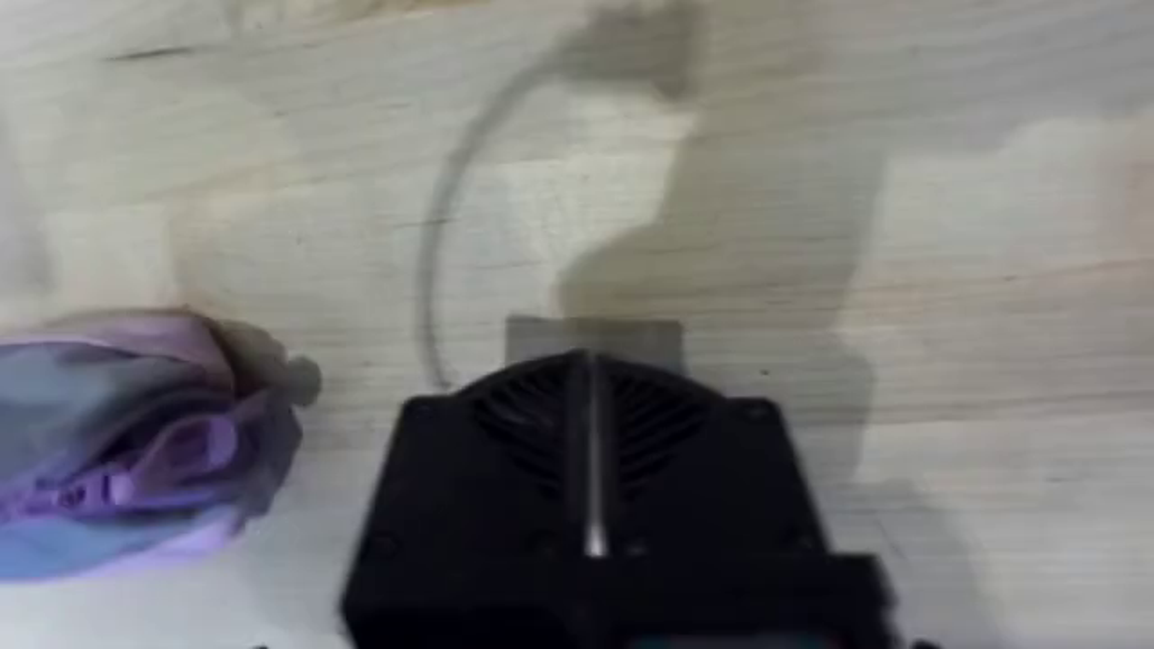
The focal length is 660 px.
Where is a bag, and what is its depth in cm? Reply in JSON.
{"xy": [146, 453], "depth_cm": 18.3}
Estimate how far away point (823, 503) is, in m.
0.213
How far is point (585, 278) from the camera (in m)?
0.204
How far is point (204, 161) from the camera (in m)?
0.211
